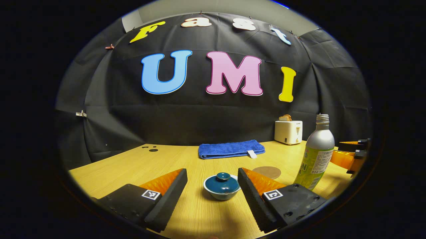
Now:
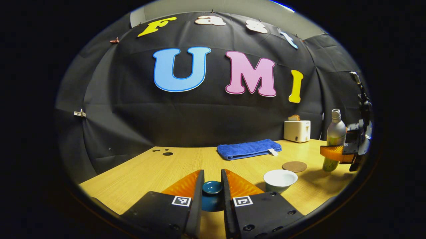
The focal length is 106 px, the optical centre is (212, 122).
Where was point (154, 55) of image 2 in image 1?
[142, 61]
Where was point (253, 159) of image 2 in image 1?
[227, 160]
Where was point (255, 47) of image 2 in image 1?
[240, 45]
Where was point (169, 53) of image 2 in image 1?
[154, 58]
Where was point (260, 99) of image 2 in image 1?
[245, 99]
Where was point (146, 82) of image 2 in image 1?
[135, 86]
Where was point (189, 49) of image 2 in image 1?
[172, 54]
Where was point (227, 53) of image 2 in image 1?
[208, 54]
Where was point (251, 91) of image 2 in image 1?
[234, 91]
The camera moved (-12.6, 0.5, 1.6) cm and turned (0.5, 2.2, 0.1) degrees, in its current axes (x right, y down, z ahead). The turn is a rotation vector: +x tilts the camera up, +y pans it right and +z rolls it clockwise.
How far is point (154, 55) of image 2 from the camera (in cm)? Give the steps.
Match in image 1: (142, 61)
Lens distortion: too large to triangulate
Depth ≈ 42.9 cm
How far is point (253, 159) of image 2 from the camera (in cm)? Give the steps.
Match in image 1: (227, 160)
Lens distortion: too large to triangulate
Depth ≈ 40.7 cm
